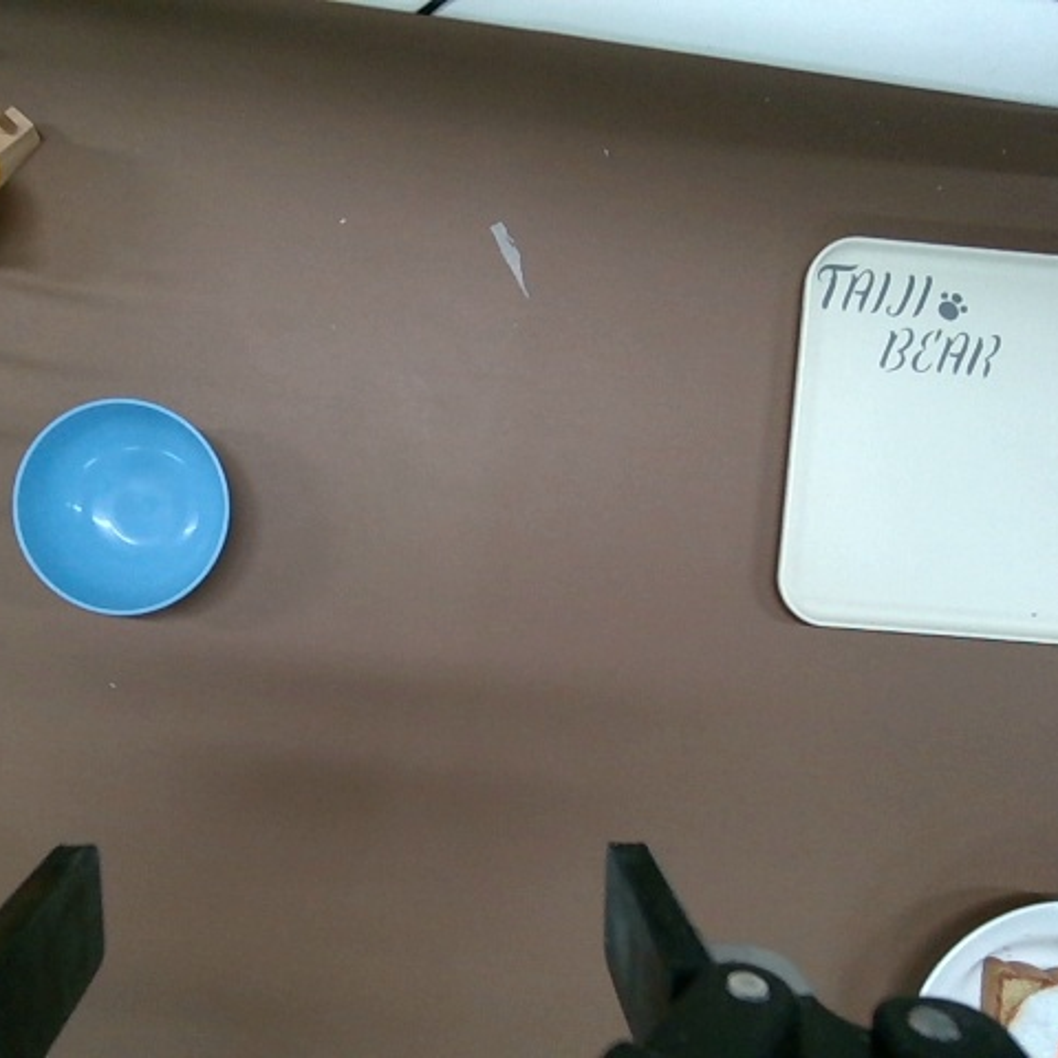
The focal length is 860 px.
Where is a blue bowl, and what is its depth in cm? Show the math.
Pixel: (122, 508)
Edges: (14, 506), (228, 506)
Apparent size = 228 - 14 = 214 px
Physical size ~ 13.3 cm
Depth = focal length * physical size / apparent size = 860 * 13.3 / 214 = 53.4 cm
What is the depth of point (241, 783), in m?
0.586
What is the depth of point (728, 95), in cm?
57.7
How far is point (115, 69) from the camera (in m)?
0.570
